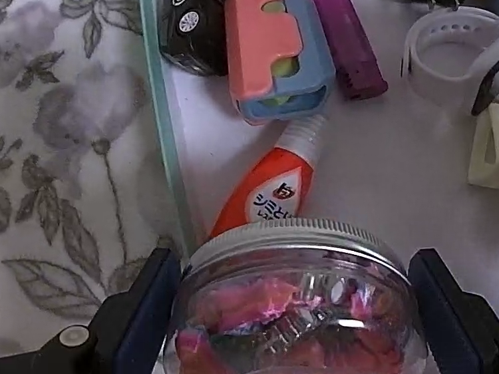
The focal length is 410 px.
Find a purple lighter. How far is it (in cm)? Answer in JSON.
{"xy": [343, 32], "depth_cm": 18.5}
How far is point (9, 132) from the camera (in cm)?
18.5
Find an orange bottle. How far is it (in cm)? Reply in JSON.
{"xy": [267, 192], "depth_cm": 15.2}
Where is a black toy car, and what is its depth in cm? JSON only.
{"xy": [190, 12], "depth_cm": 16.2}
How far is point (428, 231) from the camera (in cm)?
16.8
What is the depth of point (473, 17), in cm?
17.7
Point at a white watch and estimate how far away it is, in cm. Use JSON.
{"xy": [460, 46], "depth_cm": 19.3}
